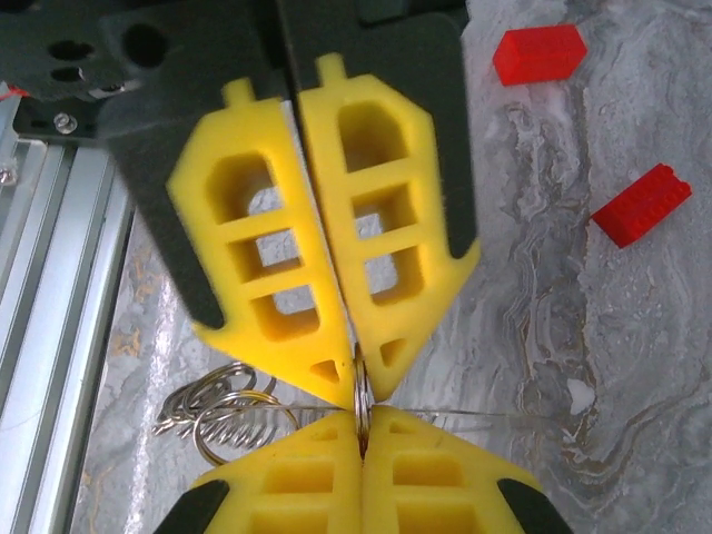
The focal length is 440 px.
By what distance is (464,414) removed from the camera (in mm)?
262

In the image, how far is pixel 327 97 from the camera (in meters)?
0.07

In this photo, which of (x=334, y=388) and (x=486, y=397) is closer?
(x=334, y=388)

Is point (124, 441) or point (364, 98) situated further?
point (124, 441)

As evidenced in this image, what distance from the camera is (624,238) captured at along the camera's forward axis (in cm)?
30.2

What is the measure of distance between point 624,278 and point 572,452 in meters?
0.13

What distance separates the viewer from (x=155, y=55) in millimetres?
63

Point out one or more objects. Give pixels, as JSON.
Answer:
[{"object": "chain", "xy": [223, 417]}]

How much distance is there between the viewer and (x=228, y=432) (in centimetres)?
24.2

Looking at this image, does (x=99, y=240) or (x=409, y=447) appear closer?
(x=409, y=447)

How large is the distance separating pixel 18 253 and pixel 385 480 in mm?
301

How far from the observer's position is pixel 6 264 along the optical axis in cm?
26.6

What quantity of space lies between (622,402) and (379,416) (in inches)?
10.07

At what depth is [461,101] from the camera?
69mm

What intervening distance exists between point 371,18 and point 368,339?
0.05m

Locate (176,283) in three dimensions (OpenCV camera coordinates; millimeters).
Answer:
(-30, 3, 71)

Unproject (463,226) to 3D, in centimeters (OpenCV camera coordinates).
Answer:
(1.9, -0.7, 7.7)

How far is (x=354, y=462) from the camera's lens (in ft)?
0.23
